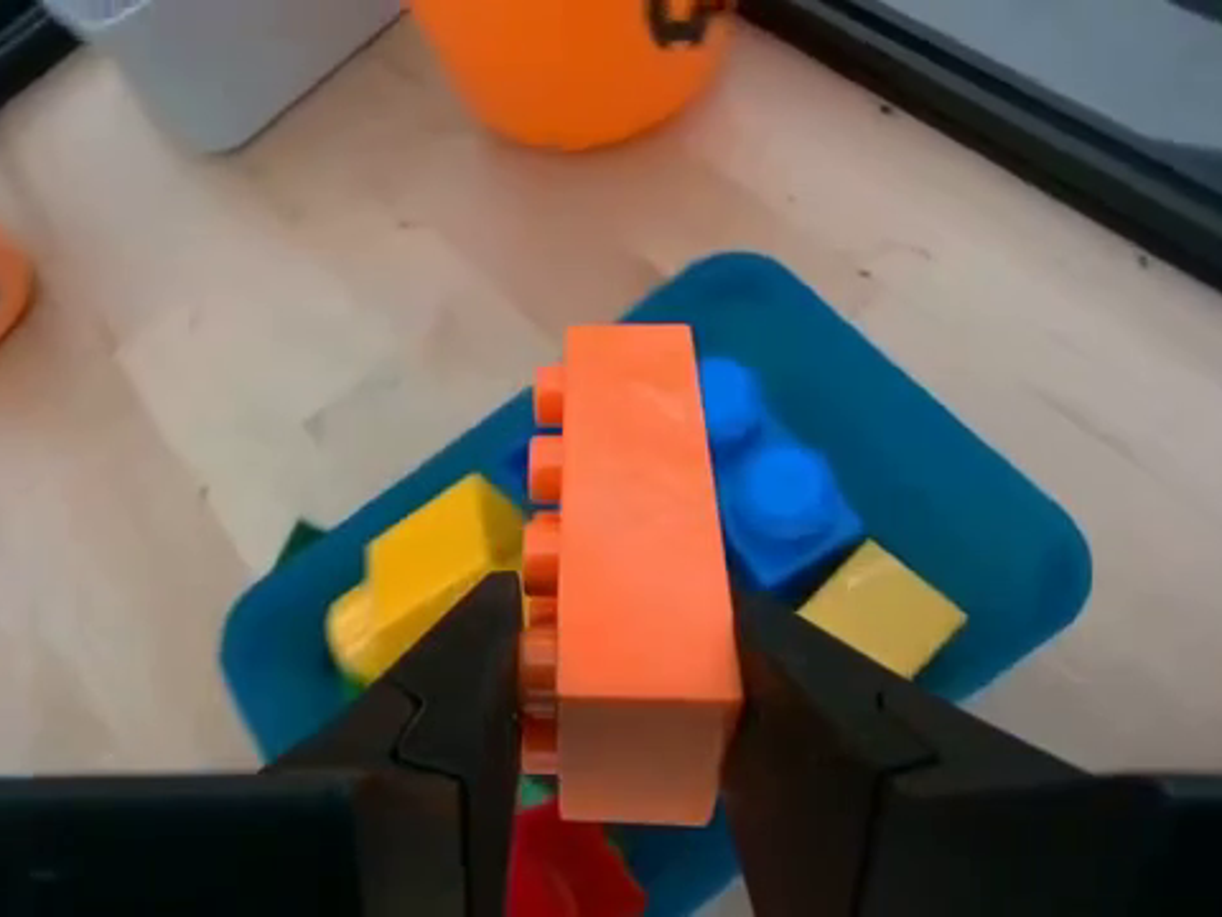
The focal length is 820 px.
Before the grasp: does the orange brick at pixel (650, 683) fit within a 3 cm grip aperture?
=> Yes
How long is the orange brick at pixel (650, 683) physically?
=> My estimate is 6.9 cm.
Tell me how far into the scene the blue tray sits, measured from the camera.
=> It's about 20.6 cm away.
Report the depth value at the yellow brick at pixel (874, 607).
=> 21.0 cm or so.
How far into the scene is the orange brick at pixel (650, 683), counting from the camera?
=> 8.5 cm or so.
